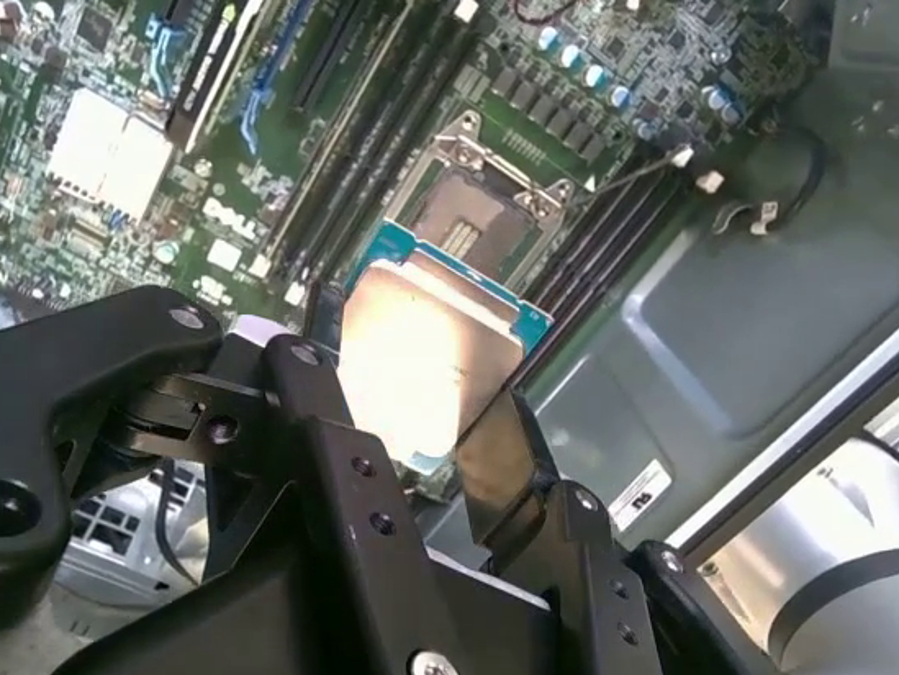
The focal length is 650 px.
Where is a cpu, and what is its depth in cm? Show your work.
Pixel: (421, 369)
Edge pixels: (344, 307), (491, 400)
Apparent span = √((491 − 344)² + (400 − 307)²) = 174 px
Real span ≈ 4.1 cm
Distance from the camera = focal length × real span ÷ apparent span = 650 × 4.1 ÷ 174 = 15.3 cm
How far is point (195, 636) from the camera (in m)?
0.064
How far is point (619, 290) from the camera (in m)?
0.335
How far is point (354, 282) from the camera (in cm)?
14.0
